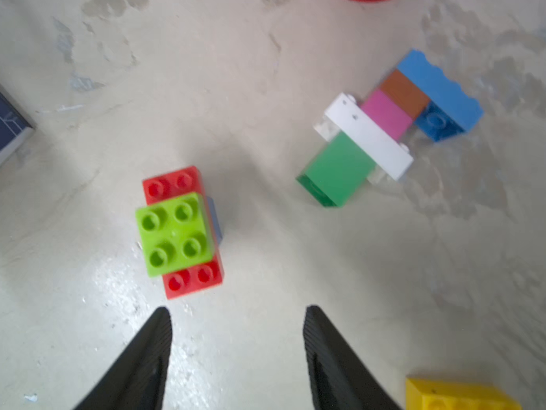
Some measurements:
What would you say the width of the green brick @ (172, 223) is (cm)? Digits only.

3.3

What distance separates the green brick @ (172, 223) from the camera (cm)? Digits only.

13.0

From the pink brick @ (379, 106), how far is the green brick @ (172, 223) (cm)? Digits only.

15.5

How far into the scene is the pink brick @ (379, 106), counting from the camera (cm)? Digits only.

18.3

